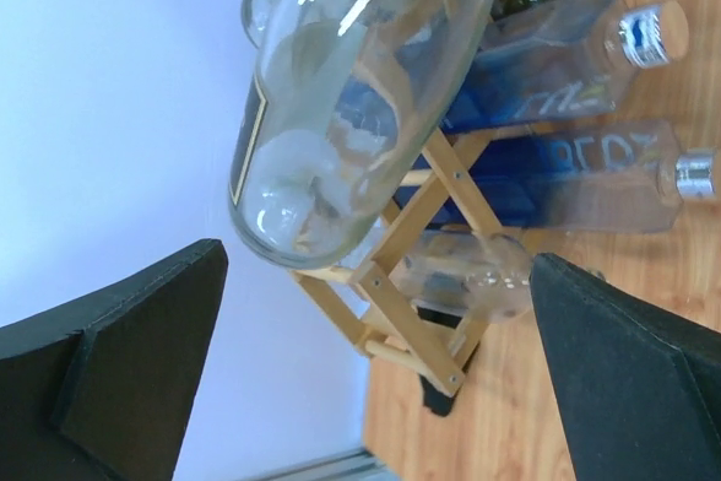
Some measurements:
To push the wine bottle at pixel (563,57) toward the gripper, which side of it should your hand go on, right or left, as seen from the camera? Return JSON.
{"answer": "right"}
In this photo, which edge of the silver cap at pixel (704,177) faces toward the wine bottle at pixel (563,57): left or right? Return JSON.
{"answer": "left"}
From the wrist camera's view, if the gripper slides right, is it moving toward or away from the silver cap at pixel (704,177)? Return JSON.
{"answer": "toward"}
